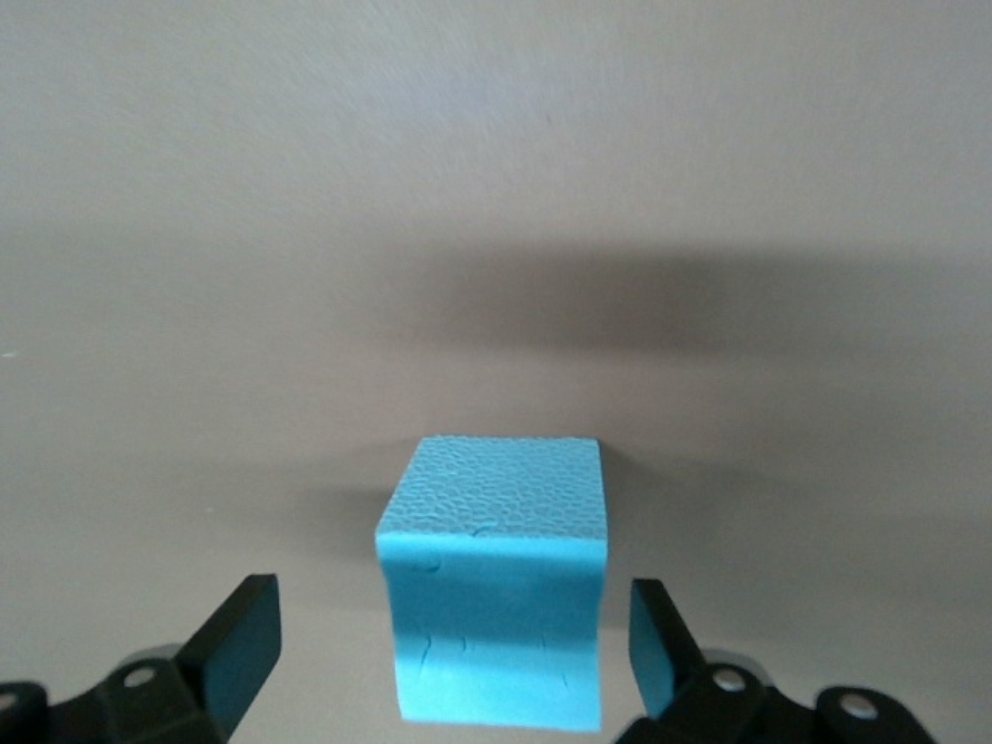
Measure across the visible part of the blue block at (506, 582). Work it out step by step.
Actual size ≈ 5.8 cm
Opposite edges: (387, 580), (602, 585)
Size in the image = √((602 − 387)² + (585 − 580)²) = 215 px
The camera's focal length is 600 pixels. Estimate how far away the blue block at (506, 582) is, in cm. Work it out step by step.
Depth = focal length × actual size ÷ size in the image = 600 × 5.8 ÷ 215 = 16.2 cm
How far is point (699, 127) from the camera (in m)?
0.172
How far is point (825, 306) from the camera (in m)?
0.184
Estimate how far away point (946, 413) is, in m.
0.191
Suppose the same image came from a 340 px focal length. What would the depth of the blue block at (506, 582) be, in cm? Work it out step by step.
Depth = focal length × actual size ÷ size in the image = 340 × 5.8 ÷ 215 = 9.2 cm
